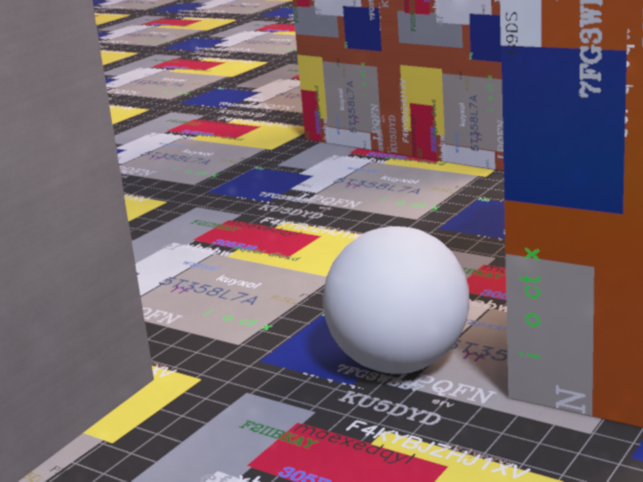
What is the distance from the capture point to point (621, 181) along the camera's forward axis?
344 millimetres

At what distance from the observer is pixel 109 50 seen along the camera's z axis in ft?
3.467

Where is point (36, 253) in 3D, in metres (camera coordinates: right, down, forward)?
(-0.097, 0.004, 0.370)

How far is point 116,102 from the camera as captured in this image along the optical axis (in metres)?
0.861

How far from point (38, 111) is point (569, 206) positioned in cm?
18.0

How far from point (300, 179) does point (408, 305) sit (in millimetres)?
269

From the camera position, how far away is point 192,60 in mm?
981

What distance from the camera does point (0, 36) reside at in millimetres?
344

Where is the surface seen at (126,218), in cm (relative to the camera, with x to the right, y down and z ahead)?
(-7.4, -0.8, 40.8)

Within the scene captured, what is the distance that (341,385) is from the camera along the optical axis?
0.419 metres

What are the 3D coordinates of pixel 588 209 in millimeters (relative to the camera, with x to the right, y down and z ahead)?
(88, -10, 354)

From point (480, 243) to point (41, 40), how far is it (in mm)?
256

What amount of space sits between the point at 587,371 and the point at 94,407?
18.1 cm

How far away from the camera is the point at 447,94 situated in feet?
2.090

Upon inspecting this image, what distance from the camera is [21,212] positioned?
0.362 meters

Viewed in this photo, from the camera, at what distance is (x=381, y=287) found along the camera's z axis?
39.3 cm
